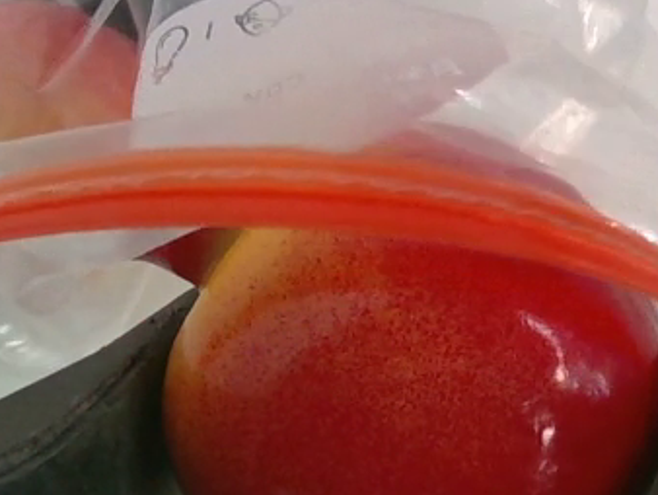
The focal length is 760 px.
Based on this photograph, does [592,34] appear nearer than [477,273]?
No

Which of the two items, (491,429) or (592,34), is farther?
(592,34)

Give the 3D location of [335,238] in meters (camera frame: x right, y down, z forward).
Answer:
(0.001, -0.001, 0.097)

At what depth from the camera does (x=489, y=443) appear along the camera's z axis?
88 millimetres

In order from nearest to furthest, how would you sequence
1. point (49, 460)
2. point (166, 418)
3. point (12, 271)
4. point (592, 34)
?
point (49, 460) < point (166, 418) < point (12, 271) < point (592, 34)

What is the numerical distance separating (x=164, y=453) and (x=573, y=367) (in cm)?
6.0

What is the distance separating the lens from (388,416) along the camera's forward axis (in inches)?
3.52

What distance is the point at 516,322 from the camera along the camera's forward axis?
0.09m

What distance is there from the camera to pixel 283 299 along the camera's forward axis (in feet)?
0.31

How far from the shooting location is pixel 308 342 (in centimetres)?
9.2

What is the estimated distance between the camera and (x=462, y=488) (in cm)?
8.9

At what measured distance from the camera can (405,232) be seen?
0.307 feet

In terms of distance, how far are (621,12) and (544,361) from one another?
0.23 metres

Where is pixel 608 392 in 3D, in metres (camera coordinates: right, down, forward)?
(0.035, 0.018, 0.092)

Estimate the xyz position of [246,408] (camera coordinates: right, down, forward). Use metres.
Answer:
(-0.010, 0.019, 0.095)

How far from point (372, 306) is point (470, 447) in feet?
0.07

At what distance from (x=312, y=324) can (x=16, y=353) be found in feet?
0.59

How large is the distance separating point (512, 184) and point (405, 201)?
0.02 meters

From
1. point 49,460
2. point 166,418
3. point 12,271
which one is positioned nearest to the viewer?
point 49,460

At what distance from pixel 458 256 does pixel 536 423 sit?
0.073ft

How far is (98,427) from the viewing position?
0.09m

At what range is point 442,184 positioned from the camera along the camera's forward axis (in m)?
0.10
